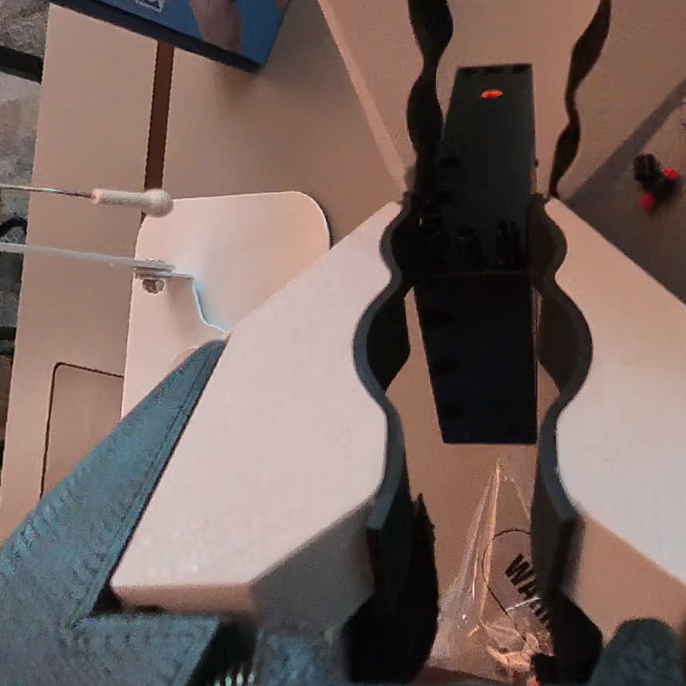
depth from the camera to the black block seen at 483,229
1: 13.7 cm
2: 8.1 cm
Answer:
1
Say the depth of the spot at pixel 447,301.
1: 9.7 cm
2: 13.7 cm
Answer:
2
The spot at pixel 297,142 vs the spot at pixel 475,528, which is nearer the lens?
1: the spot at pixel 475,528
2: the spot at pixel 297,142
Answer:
1
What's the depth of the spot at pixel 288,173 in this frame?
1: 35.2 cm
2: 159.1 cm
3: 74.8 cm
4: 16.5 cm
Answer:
1
